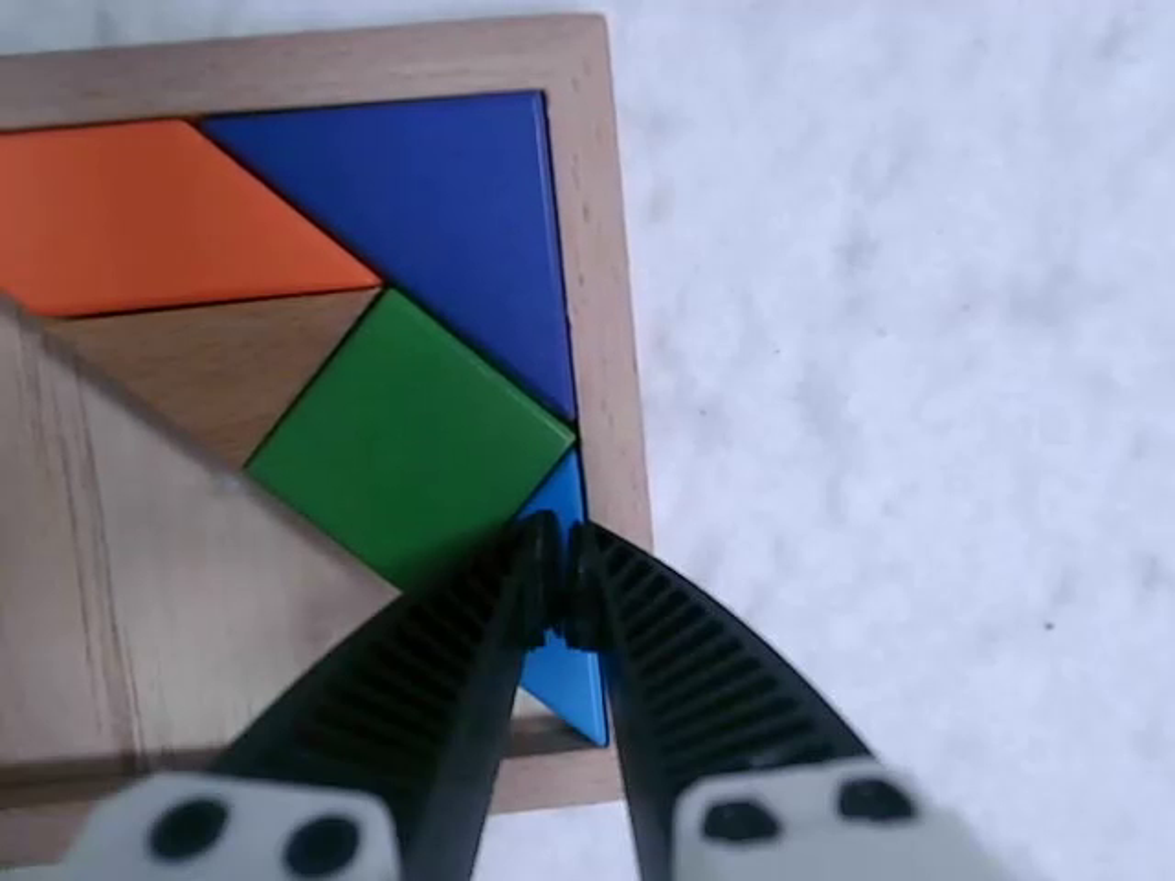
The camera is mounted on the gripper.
<question>Reply with right or left: which side of the orange parallelogram is the small blue triangle at (571, 669) on in the image?</question>
<answer>right</answer>
<question>Moving the orange parallelogram horizontally to reach the green square: right or left?</question>
<answer>right</answer>
<question>In the robot's view, is the green square wider than 0.02 m? Write 1 for yes and 0 for no.</question>
<answer>1</answer>
<question>Ignoring horizontal offset, is the large blue triangle at (439, 204) down or up from the small blue triangle at (571, 669) in the frame?</question>
<answer>up</answer>
<question>The spot occupied by the orange parallelogram at (149, 211) is where the large blue triangle at (439, 204) needs to end up; what move in the camera's left/right, up/down and forward/back directions gets it there? In m, please.</question>
<answer>left by 0.040 / down by 0.003 / back by 0.006</answer>
<question>Answer down or up: on screen, which way is the orange parallelogram from the green square?</question>
<answer>up</answer>
